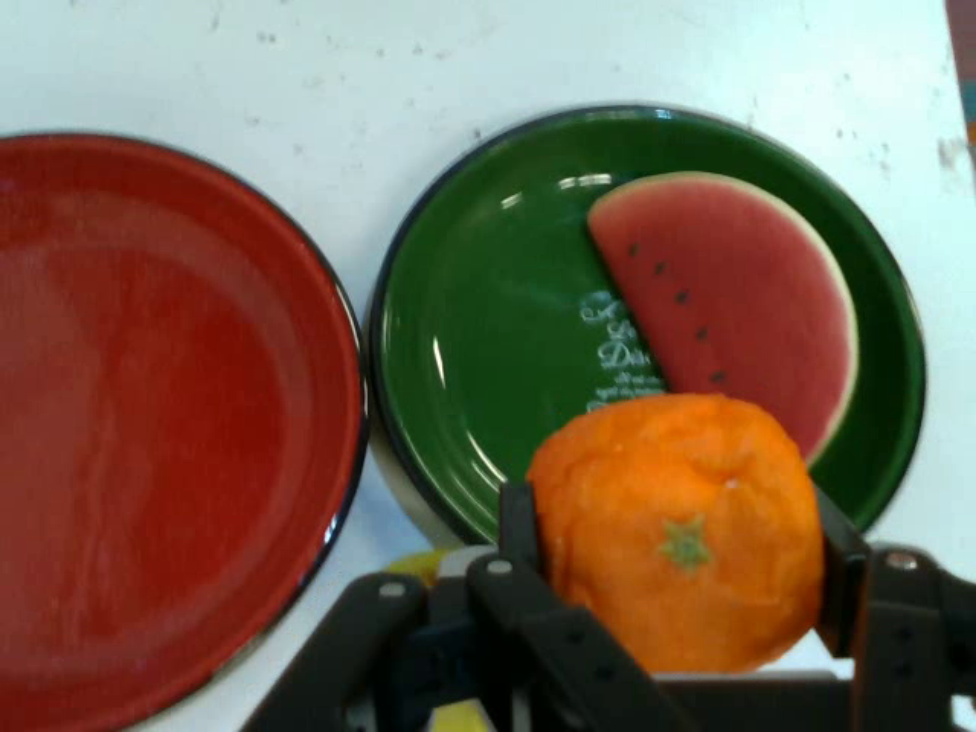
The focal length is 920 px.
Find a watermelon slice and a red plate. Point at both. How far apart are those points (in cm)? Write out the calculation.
Watermelon slice: at (734, 288), depth ≈ 37.3 cm
Red plate: at (185, 389), depth ≈ 37.8 cm
Offset in the image plane ≈ 22.6 cm
Depth offset = 37.8 − 37.3 = 0.5 cm
Straight-line distance = √(offset in the image plane² + depth offset²) = √(22.6² + 0.5²) = 22.6 cm
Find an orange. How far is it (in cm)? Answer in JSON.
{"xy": [676, 502], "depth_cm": 15.5}
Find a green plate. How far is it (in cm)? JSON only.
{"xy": [504, 334], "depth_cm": 39.6}
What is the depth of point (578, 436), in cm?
17.6
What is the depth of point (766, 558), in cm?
15.1
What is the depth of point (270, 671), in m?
0.35
